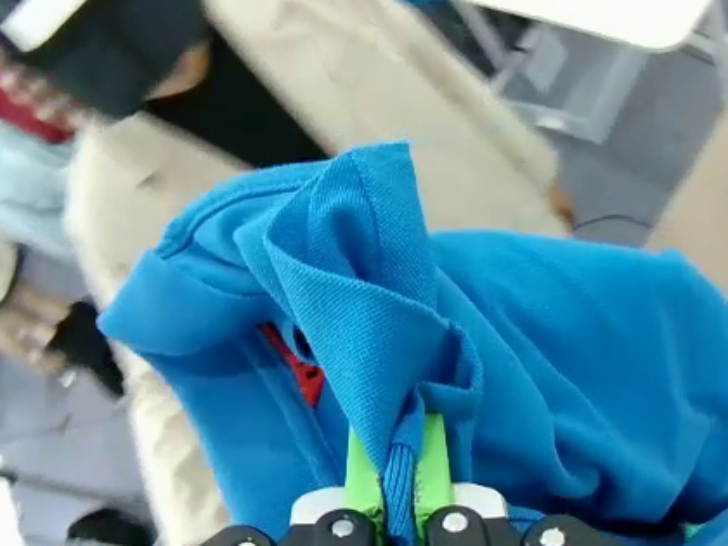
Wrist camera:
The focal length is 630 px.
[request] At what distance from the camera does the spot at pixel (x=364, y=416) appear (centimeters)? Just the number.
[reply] 11.8
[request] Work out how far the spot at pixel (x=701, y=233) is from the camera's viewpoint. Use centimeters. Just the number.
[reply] 76.6
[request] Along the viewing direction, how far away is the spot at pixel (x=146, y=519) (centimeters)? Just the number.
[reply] 257.0
